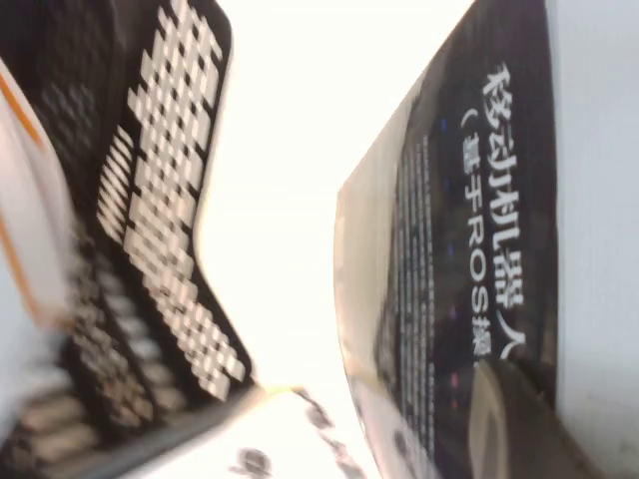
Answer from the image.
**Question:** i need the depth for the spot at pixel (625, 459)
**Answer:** 100 mm.

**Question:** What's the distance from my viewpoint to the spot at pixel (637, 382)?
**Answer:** 98 mm.

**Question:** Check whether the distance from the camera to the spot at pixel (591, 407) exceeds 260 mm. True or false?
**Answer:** False.

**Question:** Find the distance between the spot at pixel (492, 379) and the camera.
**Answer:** 100 mm.

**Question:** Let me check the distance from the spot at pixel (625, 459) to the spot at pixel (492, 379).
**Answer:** 25 mm.

